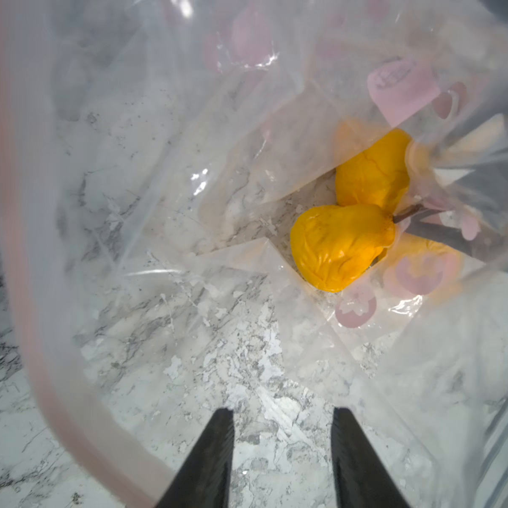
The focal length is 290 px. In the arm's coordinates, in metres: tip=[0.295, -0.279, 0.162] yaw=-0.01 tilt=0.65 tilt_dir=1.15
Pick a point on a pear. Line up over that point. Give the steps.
Pear: pixel (341, 251)
Going straight down, the gripper lands at: (225, 347)
Error right in the picture ≈ 0.079 m
Error up in the picture ≈ 0.069 m
Picture right, in the arm's axes = (cos(yaw), sin(yaw)) = (cos(-0.01), sin(-0.01)) = (1.000, -0.010)
Picture up, in the arm's axes = (-sin(yaw), cos(yaw)) = (0.010, 1.000)
Move = error right × picture right + error up × picture up = 0.079 × (1.000, -0.010) + 0.069 × (0.010, 1.000) = (0.080, 0.068) m
New position = tip + move = (0.295, -0.279) + (0.080, 0.068) = (0.375, -0.211) m
Length of the move = √(0.080² + 0.068²) = 0.105 m
Lined up before moving (within 0.02 m)? 0.105 ≥ 0.02, so no
